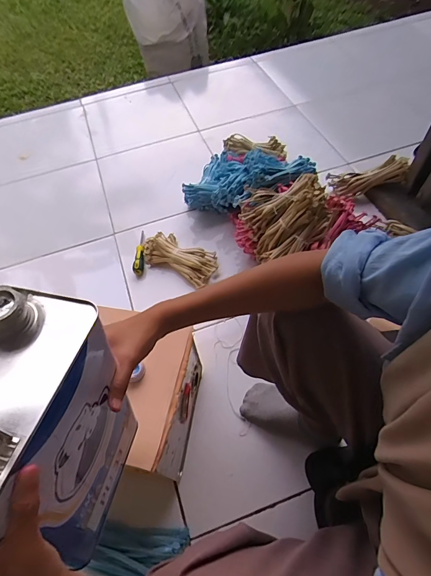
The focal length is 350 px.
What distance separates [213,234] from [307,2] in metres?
1.770

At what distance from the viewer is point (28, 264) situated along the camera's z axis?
1017 millimetres

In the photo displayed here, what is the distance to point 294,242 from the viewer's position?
2.636 feet

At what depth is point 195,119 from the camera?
1.612 metres

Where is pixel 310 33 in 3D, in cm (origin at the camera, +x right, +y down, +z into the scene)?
(56.0, -148.9, 203.3)

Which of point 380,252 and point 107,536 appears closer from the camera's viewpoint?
point 380,252

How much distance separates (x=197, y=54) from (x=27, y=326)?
5.578 feet

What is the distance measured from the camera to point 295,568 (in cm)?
37.8

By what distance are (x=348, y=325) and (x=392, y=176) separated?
27.68 inches

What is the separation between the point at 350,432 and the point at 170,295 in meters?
0.615

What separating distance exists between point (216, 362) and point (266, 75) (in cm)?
131.2

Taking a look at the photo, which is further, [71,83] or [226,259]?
[71,83]

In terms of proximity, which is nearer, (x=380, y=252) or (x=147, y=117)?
(x=380, y=252)

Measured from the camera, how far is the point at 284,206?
2.646 feet

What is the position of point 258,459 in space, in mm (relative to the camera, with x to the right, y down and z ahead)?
(86, 341, 690)

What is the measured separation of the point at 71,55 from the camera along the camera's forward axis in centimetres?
202.1

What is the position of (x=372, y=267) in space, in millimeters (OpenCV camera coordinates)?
(147, -19, 324)

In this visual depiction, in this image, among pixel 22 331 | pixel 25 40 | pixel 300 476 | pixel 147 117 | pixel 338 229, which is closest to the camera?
pixel 22 331

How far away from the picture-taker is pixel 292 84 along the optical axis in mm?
1721

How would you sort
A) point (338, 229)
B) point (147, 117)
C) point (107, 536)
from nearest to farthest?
point (107, 536) < point (338, 229) < point (147, 117)

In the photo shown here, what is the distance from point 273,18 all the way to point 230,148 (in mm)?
1125

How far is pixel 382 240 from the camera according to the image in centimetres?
34.8

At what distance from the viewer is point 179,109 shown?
1.466 metres
